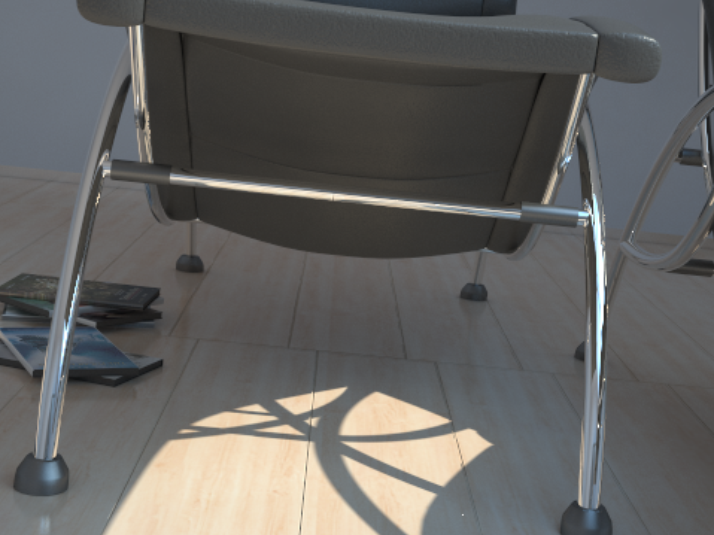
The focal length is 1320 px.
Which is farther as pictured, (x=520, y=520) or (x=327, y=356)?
(x=327, y=356)

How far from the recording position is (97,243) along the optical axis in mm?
3791

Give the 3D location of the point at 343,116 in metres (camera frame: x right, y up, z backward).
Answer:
(-0.02, 0.24, -2.07)

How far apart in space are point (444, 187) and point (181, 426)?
23.6 inches

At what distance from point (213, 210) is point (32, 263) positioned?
1.16 metres

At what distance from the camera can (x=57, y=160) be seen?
5020mm

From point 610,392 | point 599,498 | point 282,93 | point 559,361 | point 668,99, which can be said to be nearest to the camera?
point 599,498

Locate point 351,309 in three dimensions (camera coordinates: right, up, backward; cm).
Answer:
(-1, -10, -325)

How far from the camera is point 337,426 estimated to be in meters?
2.25

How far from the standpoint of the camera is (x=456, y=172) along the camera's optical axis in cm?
223

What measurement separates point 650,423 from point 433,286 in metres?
1.26

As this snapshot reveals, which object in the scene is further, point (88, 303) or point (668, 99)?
point (668, 99)

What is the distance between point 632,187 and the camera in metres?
5.05

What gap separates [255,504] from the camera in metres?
1.85

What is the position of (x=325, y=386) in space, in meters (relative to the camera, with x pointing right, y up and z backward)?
(-0.06, -0.23, -2.51)

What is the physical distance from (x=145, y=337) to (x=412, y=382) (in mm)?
569

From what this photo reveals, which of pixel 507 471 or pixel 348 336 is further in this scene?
pixel 348 336

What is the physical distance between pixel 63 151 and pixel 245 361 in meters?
2.61

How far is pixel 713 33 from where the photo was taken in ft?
7.82

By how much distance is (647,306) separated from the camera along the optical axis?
12.2 ft

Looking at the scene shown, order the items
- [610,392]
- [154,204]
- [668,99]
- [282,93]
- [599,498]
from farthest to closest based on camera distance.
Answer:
[668,99]
[610,392]
[154,204]
[282,93]
[599,498]

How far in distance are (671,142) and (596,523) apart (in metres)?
0.84

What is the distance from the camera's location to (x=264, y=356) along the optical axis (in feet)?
8.81
